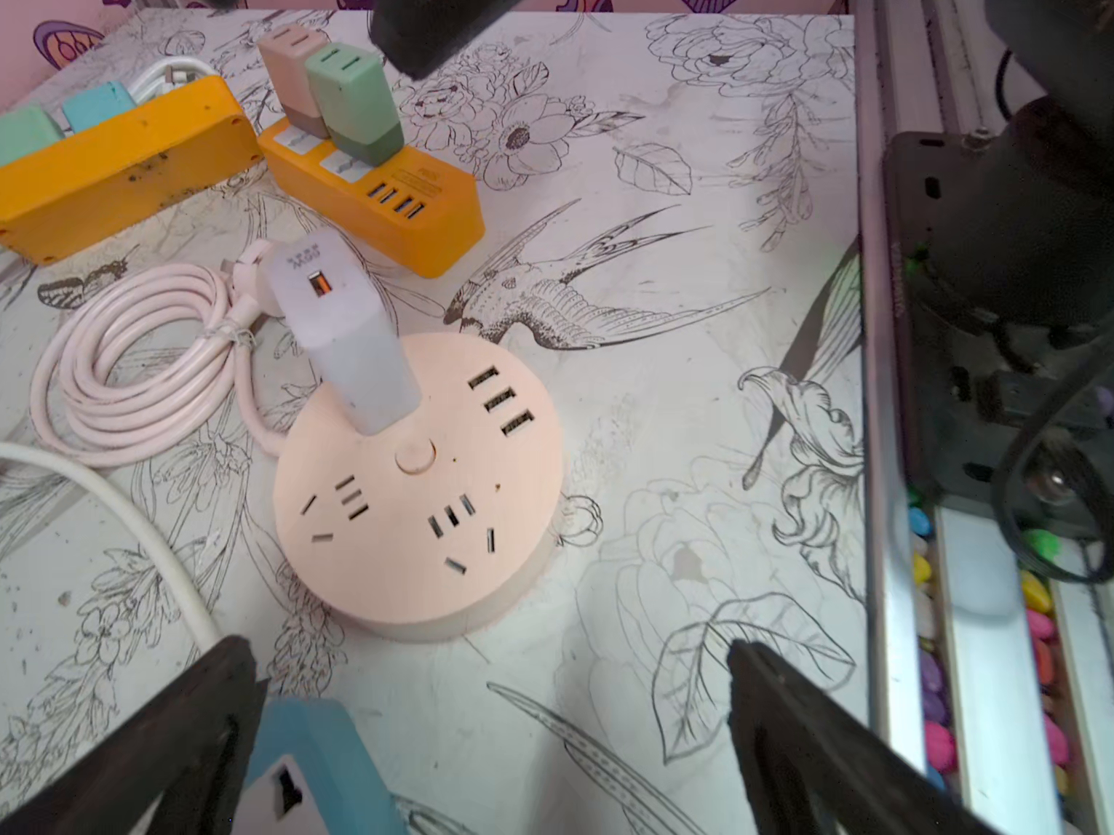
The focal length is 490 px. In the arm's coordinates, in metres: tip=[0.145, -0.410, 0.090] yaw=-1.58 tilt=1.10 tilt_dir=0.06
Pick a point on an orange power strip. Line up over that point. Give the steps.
Orange power strip: pixel (378, 197)
Going straight down, the gripper lands at: (528, 706)
Error right in the image ≈ -0.067 m
Error up in the image ≈ 0.212 m
Image right, in the arm's axes = (cos(yaw), sin(yaw)) = (cos(-1.58), sin(-1.58)) = (-0.009, -1.000)
Image up, in the arm's axes = (-sin(yaw), cos(yaw)) = (1.000, -0.009)
Move = error right × image right + error up × image up = -0.067 × (-0.009, -1.000) + 0.212 × (1.000, -0.009) = (0.213, 0.065) m
New position = tip + move = (0.145, -0.410) + (0.213, 0.065) = (0.358, -0.345) m
Length of the move = √(0.213² + 0.065²) = 0.223 m
Lined up before moving (within 0.02 m)? 0.223 ≥ 0.02, so no
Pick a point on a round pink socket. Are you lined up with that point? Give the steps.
Round pink socket: pixel (424, 521)
Going straight down, the gripper lands at: (528, 706)
Error right in the image ≈ -0.030 m
Error up in the image ≈ 0.048 m
Image right, in the arm's axes = (cos(yaw), sin(yaw)) = (cos(-1.58), sin(-1.58)) = (-0.009, -1.000)
Image up, in the arm's axes = (-sin(yaw), cos(yaw)) = (1.000, -0.009)
Move = error right × image right + error up × image up = -0.030 × (-0.009, -1.000) + 0.048 × (1.000, -0.009) = (0.048, 0.030) m
New position = tip + move = (0.145, -0.410) + (0.048, 0.030) = (0.193, -0.380) m
Length of the move = √(0.048² + 0.030²) = 0.057 m
Lined up (within 0.02 m)? 0.057 ≥ 0.02, so no
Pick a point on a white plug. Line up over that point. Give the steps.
White plug: pixel (340, 341)
Going straight down, the gripper lands at: (528, 706)
Error right in the image ≈ -0.046 m
Error up in the image ≈ 0.080 m
Image right, in the arm's axes = (cos(yaw), sin(yaw)) = (cos(-1.58), sin(-1.58)) = (-0.009, -1.000)
Image up, in the arm's axes = (-sin(yaw), cos(yaw)) = (1.000, -0.009)
Move = error right × image right + error up × image up = -0.046 × (-0.009, -1.000) + 0.080 × (1.000, -0.009) = (0.080, 0.045) m
New position = tip + move = (0.145, -0.410) + (0.080, 0.045) = (0.225, -0.365) m
Length of the move = √(0.080² + 0.045²) = 0.092 m
Lined up before moving (within 0.02 m)? 0.092 ≥ 0.02, so no
